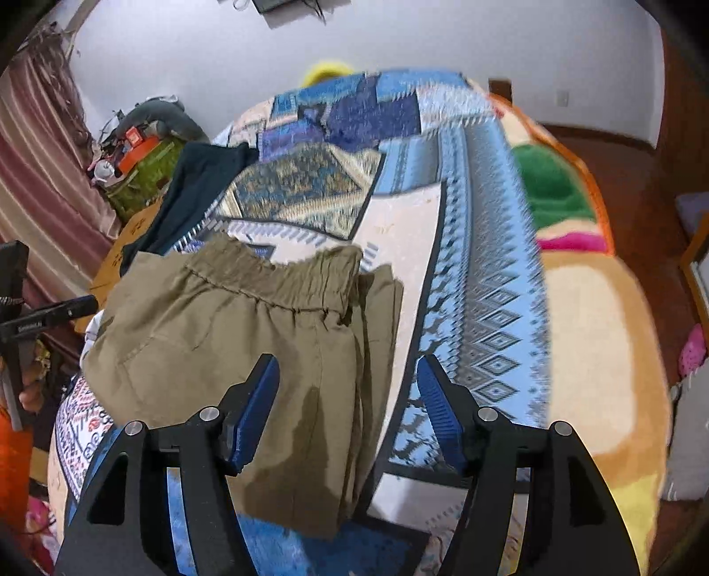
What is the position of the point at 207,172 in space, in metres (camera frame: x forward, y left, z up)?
(0.449, 0.272, 0.238)

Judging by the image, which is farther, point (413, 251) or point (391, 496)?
point (413, 251)

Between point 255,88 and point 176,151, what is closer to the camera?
point 255,88

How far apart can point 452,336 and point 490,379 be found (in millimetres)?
39

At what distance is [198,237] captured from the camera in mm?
321

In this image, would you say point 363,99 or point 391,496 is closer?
point 391,496

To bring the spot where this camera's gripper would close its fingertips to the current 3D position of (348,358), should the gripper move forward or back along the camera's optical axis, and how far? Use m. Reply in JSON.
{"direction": "forward", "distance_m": 0.030}

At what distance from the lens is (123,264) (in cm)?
40.0

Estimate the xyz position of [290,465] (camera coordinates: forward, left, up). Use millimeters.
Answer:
(117, 29, -87)

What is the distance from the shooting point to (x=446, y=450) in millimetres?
72

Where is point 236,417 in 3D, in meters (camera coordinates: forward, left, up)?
(0.072, 0.033, -0.037)

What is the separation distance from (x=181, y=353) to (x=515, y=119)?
0.448m

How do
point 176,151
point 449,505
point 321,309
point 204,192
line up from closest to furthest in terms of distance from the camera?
point 449,505
point 321,309
point 204,192
point 176,151

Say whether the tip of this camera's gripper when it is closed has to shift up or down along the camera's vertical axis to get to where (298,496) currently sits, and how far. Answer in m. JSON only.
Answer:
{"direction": "down", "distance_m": 0.063}

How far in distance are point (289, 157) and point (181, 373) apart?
1.074 feet

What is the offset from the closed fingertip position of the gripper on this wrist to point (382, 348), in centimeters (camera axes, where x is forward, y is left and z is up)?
(4.0, -2.1, 0.2)

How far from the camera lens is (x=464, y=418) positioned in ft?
0.233

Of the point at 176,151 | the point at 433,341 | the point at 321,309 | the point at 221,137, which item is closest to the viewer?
the point at 433,341

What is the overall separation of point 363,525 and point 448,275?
0.171m

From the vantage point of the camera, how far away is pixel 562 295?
125 millimetres

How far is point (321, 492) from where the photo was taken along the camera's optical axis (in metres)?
0.109

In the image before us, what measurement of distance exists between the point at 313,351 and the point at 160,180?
1.369m

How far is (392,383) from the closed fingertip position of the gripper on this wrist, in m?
0.046

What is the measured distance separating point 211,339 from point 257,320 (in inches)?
1.43

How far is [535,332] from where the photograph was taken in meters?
0.125

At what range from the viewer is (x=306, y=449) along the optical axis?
12.5cm

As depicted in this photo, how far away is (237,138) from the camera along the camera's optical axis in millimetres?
588
